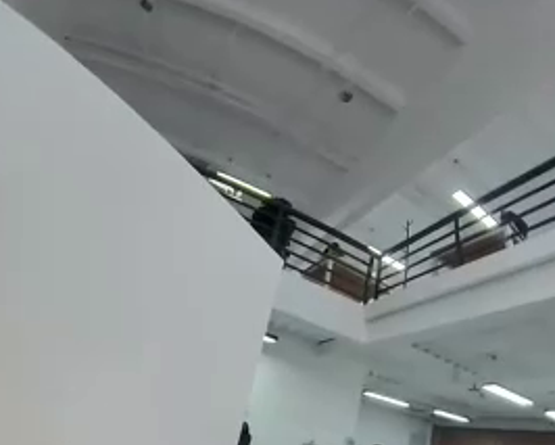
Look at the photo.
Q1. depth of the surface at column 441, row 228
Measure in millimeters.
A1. 3891 millimeters

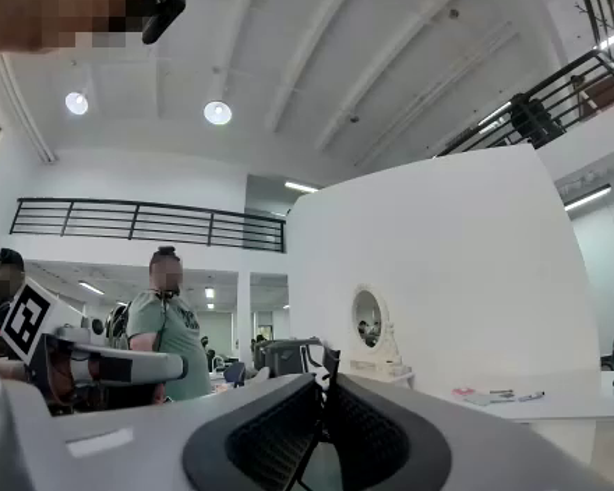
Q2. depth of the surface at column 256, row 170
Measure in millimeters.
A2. 4993 millimeters

